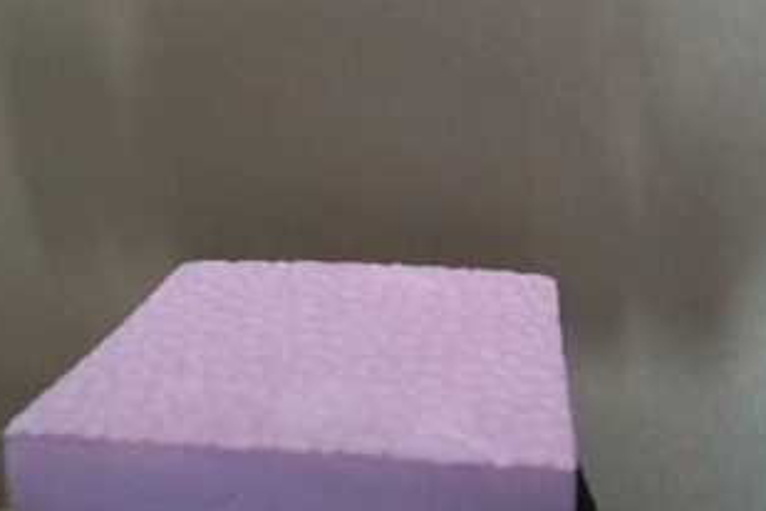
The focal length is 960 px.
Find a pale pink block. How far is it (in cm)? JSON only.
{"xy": [293, 489], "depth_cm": 9.6}
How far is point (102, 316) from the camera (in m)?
0.192
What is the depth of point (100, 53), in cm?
18.1
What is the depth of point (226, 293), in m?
0.140
